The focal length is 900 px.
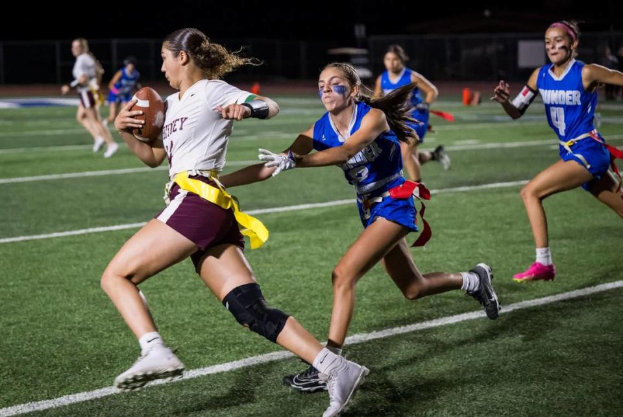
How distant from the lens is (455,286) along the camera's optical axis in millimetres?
5461

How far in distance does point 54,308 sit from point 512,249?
3.97 meters

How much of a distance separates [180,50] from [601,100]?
2839 cm

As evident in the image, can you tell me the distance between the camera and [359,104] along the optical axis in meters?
4.93

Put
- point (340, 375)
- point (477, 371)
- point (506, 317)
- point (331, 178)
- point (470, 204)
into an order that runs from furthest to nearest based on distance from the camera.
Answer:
point (331, 178)
point (470, 204)
point (506, 317)
point (477, 371)
point (340, 375)

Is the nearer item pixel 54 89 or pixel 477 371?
pixel 477 371

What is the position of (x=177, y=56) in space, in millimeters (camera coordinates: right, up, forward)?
(-655, 740, 4375)

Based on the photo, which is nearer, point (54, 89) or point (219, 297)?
point (219, 297)

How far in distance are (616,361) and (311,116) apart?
20650 mm

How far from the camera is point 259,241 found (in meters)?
4.45

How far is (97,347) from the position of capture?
5.36m

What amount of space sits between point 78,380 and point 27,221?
524cm

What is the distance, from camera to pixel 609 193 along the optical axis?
6.95 metres

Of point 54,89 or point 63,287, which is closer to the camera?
point 63,287

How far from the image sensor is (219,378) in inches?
188

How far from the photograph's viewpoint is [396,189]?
489cm

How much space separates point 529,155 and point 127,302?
12045 millimetres

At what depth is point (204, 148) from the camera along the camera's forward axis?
14.1 ft

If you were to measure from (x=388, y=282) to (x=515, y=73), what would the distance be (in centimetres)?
3566

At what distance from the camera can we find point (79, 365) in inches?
198

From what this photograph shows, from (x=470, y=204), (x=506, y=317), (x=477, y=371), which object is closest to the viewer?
(x=477, y=371)

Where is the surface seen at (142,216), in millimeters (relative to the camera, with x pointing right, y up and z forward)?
(-1864, -89, 9875)

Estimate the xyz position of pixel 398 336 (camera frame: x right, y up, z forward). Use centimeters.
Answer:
(54, -79, 551)
